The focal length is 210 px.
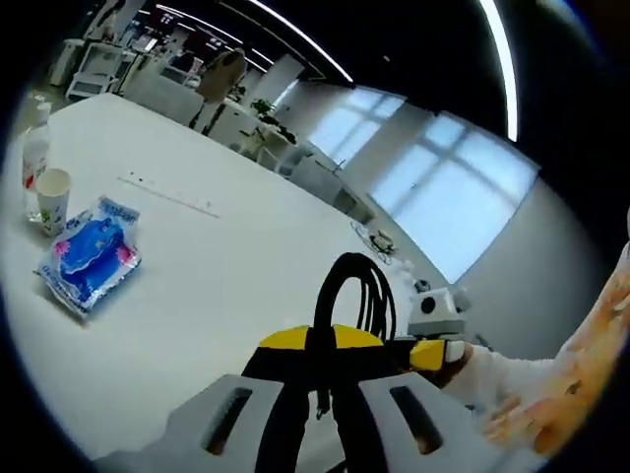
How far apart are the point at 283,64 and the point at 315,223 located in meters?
5.69

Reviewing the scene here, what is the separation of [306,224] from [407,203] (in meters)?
1.93

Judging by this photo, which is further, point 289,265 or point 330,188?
point 330,188

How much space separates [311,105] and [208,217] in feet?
17.17

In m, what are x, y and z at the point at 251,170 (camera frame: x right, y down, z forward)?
(-0.317, -0.292, 0.886)

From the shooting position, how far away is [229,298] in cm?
32.6

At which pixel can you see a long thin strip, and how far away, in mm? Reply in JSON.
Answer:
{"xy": [167, 192], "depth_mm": 385}

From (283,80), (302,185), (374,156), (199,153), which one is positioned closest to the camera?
(199,153)

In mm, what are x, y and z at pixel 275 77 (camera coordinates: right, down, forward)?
(-1244, -4289, 4383)

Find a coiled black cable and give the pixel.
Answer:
(352, 294)

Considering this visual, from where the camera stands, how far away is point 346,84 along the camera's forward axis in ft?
12.96

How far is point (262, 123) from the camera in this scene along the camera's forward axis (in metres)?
2.78

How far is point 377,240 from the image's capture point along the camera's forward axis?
1.49m

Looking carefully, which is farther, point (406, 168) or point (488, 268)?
point (406, 168)

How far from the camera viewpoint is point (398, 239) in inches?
92.44

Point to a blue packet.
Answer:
[89, 261]

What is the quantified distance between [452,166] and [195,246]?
266.2 centimetres

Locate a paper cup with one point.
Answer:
(52, 197)

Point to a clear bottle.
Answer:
[34, 158]

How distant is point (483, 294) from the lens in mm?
1523

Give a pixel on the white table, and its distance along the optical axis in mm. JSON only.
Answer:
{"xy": [217, 266], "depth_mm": 359}

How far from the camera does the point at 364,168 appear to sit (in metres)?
2.97

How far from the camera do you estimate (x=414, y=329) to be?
24.5 centimetres
